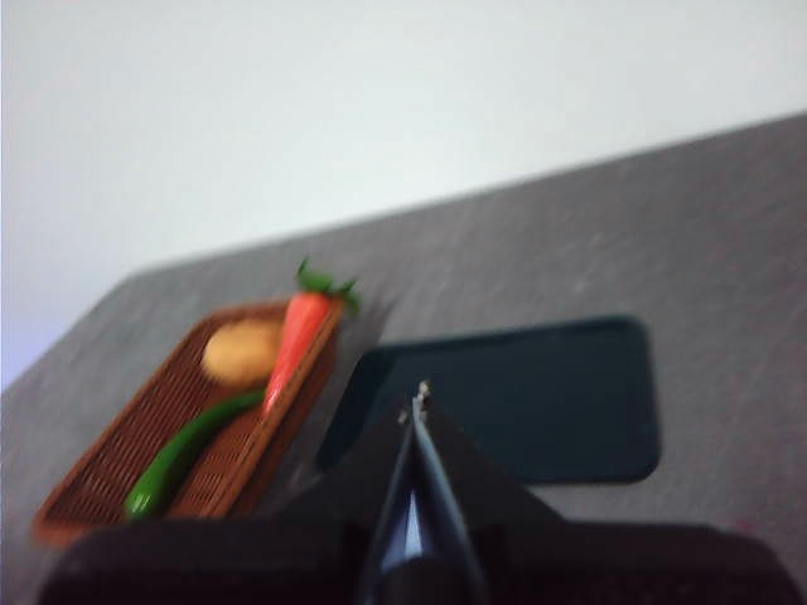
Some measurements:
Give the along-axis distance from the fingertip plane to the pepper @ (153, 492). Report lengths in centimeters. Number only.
26.5
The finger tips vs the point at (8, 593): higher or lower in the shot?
higher
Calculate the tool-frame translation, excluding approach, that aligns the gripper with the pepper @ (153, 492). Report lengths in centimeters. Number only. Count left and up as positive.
(21.2, -24.3)
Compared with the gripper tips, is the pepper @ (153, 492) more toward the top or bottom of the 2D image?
bottom
